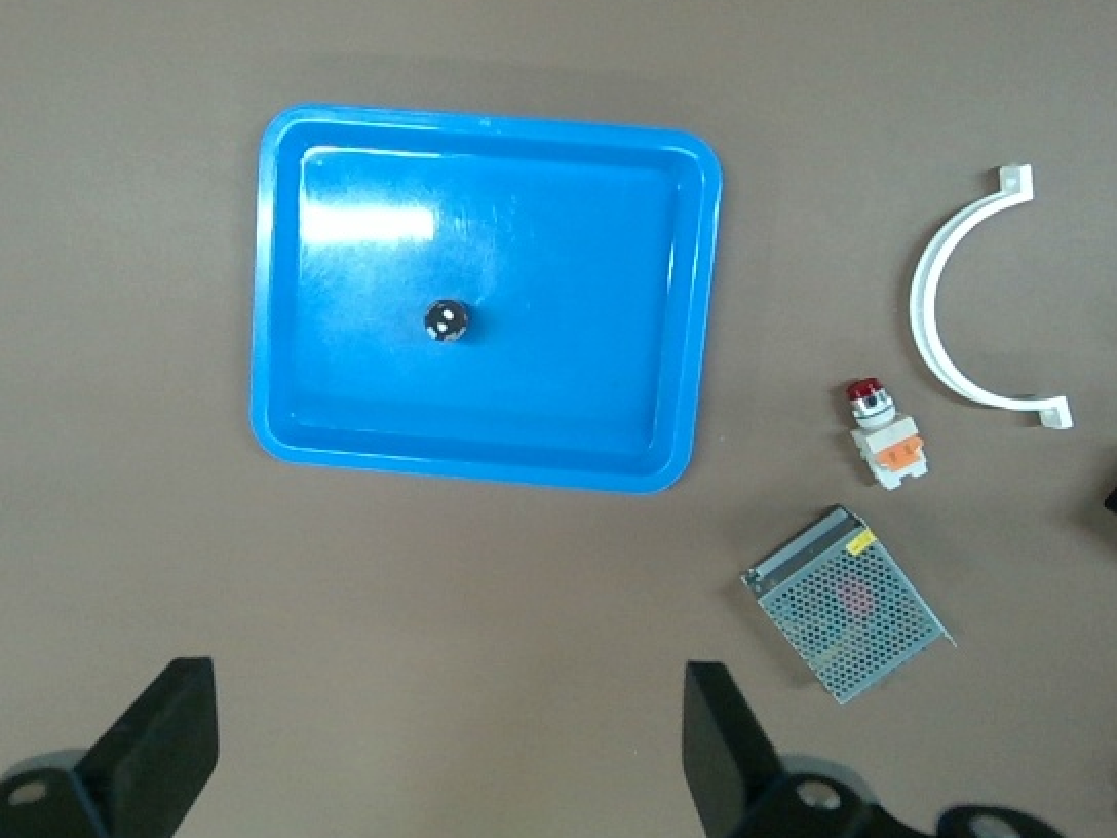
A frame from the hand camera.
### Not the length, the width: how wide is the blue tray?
Just about 13.1 in.

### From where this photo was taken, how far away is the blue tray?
Close to 23.5 in.

